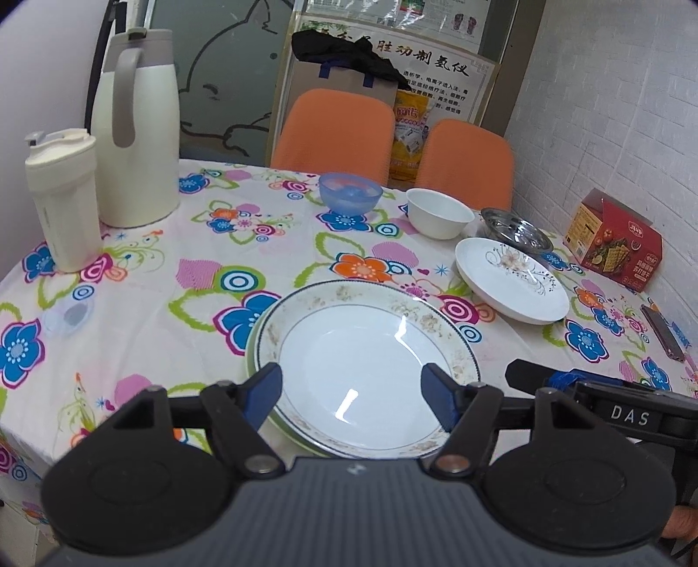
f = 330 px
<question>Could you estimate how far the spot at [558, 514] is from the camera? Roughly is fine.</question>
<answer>About 39 millimeters</answer>
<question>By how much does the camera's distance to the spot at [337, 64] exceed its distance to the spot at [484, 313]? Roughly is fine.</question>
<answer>About 648 millimeters</answer>
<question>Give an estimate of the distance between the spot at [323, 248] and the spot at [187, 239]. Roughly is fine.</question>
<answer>About 170 millimeters</answer>
